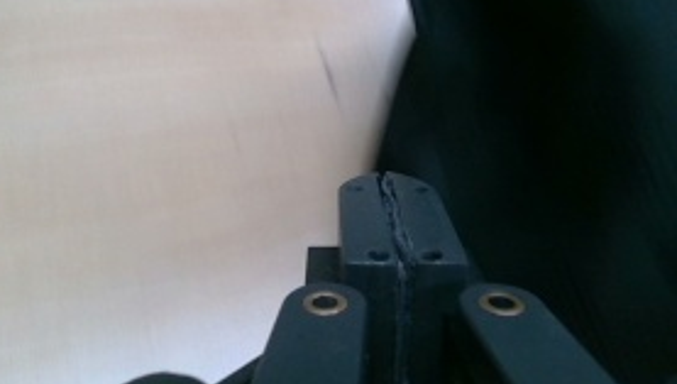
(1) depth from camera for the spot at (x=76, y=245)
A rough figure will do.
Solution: Approximately 16 centimeters.
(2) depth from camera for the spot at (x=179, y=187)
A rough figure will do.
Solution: Approximately 18 centimeters.
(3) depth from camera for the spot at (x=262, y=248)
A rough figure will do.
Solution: Approximately 17 centimeters.
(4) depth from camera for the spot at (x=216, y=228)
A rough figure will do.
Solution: Approximately 17 centimeters.
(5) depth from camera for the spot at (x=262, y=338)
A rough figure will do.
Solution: Approximately 16 centimeters.
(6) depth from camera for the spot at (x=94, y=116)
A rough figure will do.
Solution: Approximately 19 centimeters.
